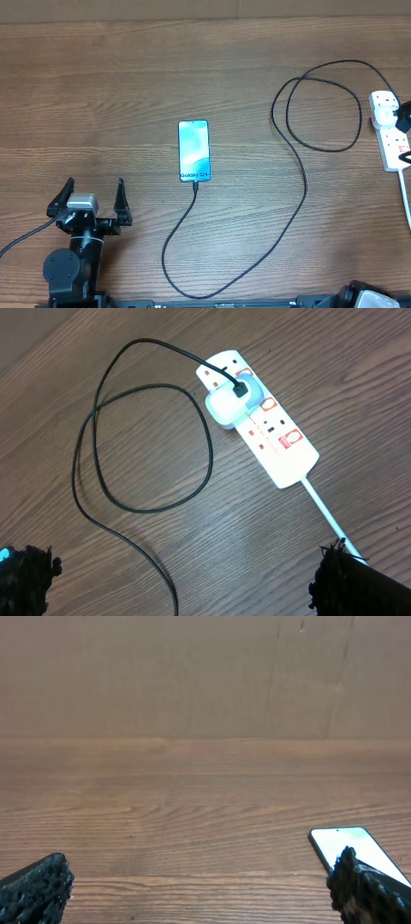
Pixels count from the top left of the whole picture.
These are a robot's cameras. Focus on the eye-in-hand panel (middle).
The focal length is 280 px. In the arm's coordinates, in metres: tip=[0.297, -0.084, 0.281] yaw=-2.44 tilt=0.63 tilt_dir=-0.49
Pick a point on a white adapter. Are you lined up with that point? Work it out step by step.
White adapter: at (225, 402)
Spot straight below the gripper: (243, 518)
Gap right in the image ≈ -0.014 m
Gap up in the image ≈ 0.144 m
Image right, in the arm's axes = (cos(yaw), sin(yaw)) = (cos(-2.44), sin(-2.44)) = (-0.764, -0.645)
Image up, in the arm's axes = (-sin(yaw), cos(yaw)) = (0.645, -0.764)
Move = gap right × image right + gap up × image up = -0.014 × (-0.764, -0.645) + 0.144 × (0.645, -0.764) = (0.104, -0.101) m
Goal = tip + move = (0.297, -0.084) + (0.104, -0.101) = (0.401, -0.185) m
Length of the move = √(0.104² + (-0.101)²) = 0.145 m
Lined up (within 0.02 m)? 0.145 ≥ 0.02, so no
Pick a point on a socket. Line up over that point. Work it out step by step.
Socket: at (279, 436)
Spot straight below the gripper: (243, 518)
Gap right in the image ≈ 0.049 m
Gap up in the image ≈ 0.104 m
Image right, in the arm's axes = (cos(yaw), sin(yaw)) = (cos(-2.44), sin(-2.44)) = (-0.764, -0.645)
Image up, in the arm's axes = (-sin(yaw), cos(yaw)) = (0.645, -0.764)
Move = gap right × image right + gap up × image up = 0.049 × (-0.764, -0.645) + 0.104 × (0.645, -0.764) = (0.030, -0.111) m
Goal = tip + move = (0.297, -0.084) + (0.030, -0.111) = (0.327, -0.195) m
Length of the move = √(0.030² + (-0.111)²) = 0.115 m
Lined up already (within 0.02 m)? 0.115 ≥ 0.02, so no
